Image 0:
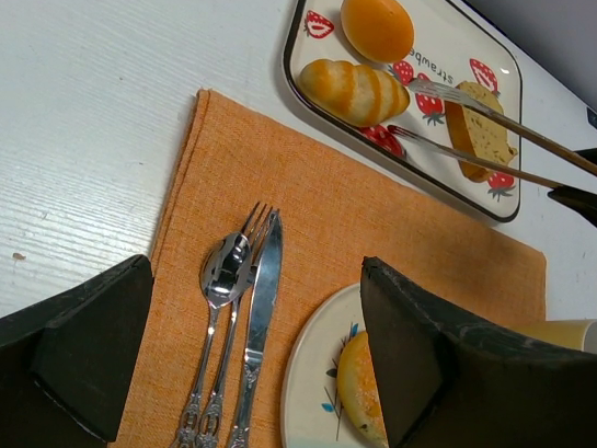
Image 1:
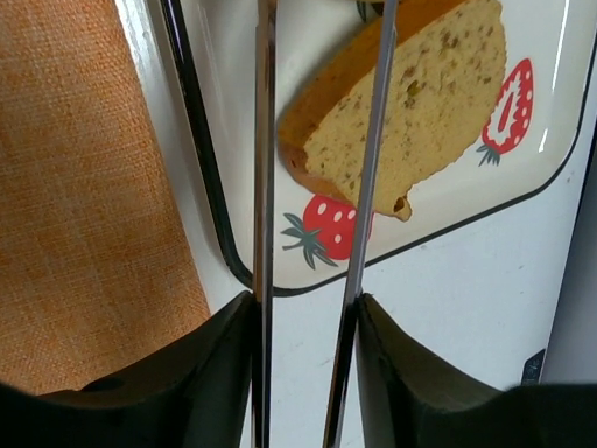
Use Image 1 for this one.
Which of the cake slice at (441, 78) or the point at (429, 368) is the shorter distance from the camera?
the point at (429, 368)

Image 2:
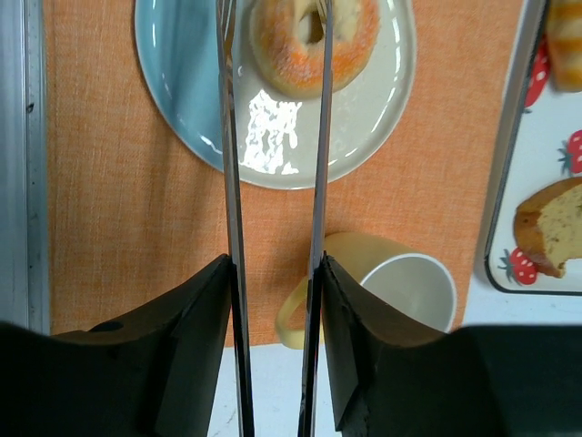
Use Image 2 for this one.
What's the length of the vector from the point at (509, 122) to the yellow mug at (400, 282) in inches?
8.2 inches

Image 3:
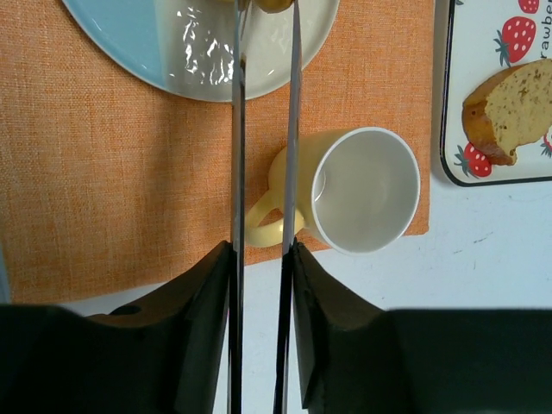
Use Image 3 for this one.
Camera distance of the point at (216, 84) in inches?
9.9 inches

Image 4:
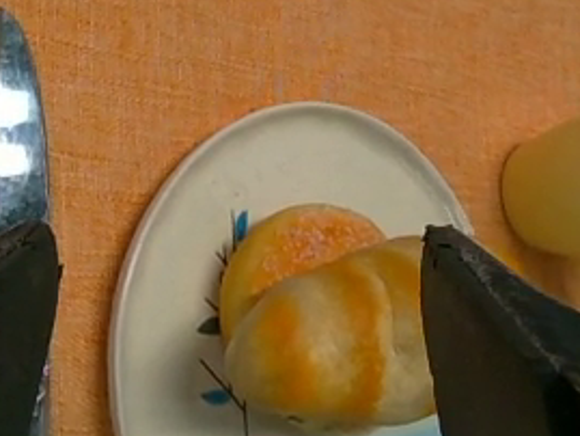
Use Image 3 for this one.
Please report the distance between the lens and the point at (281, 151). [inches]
10.9 inches

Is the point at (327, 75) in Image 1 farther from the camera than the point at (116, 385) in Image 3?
yes

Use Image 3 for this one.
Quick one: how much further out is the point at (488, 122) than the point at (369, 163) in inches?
4.4 inches

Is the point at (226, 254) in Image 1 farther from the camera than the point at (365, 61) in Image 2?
no

